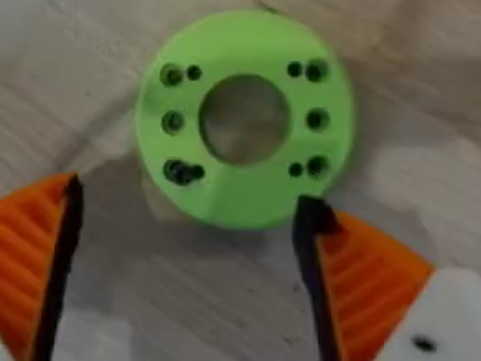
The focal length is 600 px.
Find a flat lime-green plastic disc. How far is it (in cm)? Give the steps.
Pixel: (247, 40)
Edges: (160, 188), (327, 49)
Size in the image = sqrt((327 - 160)^2 + (188 - 49)^2) = 217 px
True size: about 8.6 cm
Depth = focal length * true size / size in the image = 600 * 8.6 / 217 = 23.8 cm
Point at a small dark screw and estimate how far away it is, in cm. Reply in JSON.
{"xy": [177, 175], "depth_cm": 24.8}
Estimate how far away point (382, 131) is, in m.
0.256
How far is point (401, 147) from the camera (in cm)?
25.6
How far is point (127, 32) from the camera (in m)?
0.259
